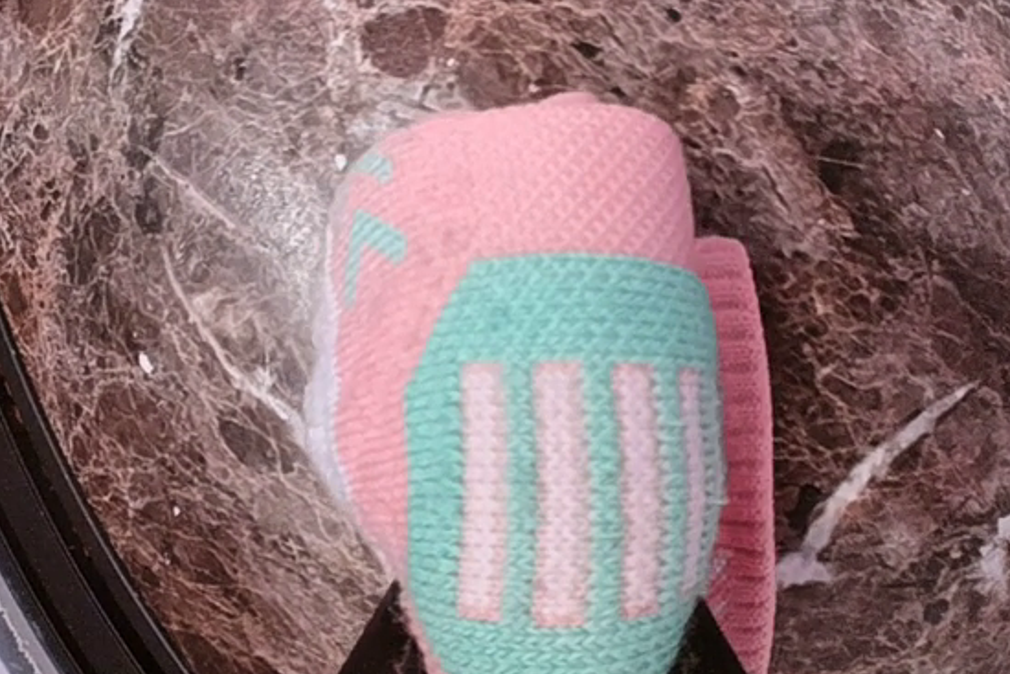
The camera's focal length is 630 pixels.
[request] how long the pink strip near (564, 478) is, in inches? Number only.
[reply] 1.0
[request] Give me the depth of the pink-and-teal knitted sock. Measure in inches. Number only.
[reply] 2.2
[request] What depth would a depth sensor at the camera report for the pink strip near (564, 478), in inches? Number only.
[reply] 2.2
